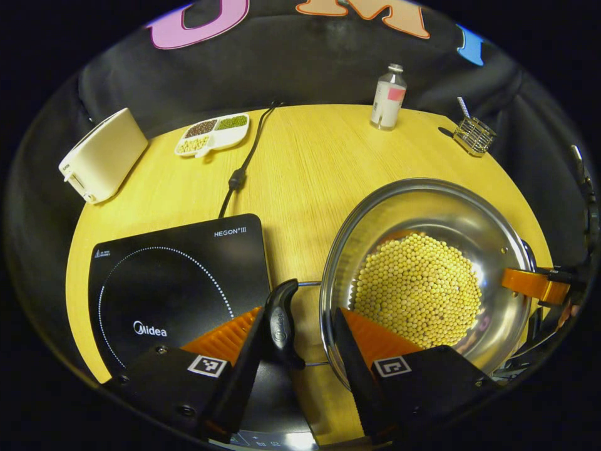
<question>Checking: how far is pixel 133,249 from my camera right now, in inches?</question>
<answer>Roughly 7.0 inches.</answer>
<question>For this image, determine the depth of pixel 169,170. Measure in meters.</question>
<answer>Roughly 0.326 meters.</answer>
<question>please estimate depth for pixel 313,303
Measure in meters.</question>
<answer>Roughly 0.196 meters.</answer>
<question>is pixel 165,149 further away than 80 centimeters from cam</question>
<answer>No.</answer>
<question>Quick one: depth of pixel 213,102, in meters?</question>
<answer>Roughly 0.392 meters.</answer>
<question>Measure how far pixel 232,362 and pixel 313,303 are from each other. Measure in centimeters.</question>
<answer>Roughly 13.2 centimeters.</answer>
